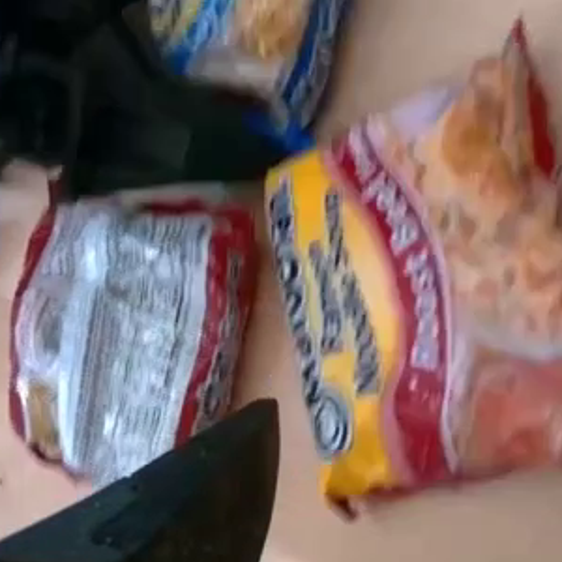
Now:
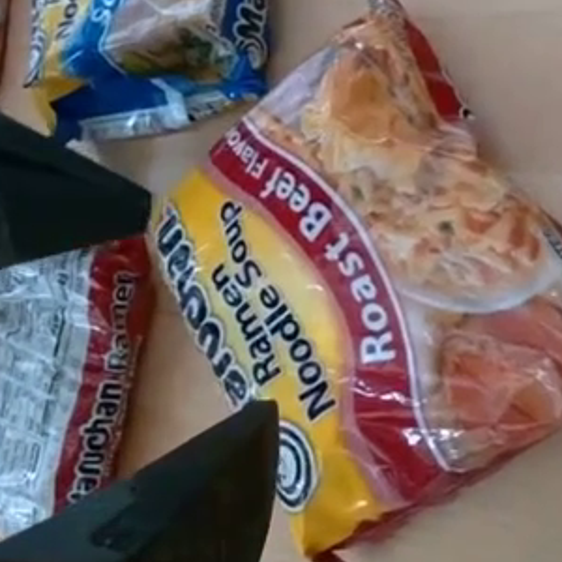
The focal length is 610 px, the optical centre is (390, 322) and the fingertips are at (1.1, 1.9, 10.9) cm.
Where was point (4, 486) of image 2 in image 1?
[126, 447]
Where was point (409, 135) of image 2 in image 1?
[502, 184]
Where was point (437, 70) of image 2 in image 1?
[544, 128]
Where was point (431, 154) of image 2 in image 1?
[516, 206]
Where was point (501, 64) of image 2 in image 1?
out of view
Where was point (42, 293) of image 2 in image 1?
[163, 270]
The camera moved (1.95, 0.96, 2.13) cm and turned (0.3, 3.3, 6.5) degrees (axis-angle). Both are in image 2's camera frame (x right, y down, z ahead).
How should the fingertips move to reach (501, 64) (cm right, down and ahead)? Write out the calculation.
Same point in image 1: out of view, so can't triangulate
Estimated depth: about 17.4 cm
Right of the camera = (x - centre x) * depth / focal length = (501 - 390) * 17.4 / 610 = 3.2 cm
Down from the camera = (y - centre y) * depth / focal length = (64 - 322) * 17.4 / 610 = -7.4 cm
From the fingertips = (right, down, depth) - fingertips = (3.2, -7.4, 17.4) - (1.1, 1.9, 10.9) = (2.1, -9.3, 6.5) cm
Is that point where the fingertips would close? no
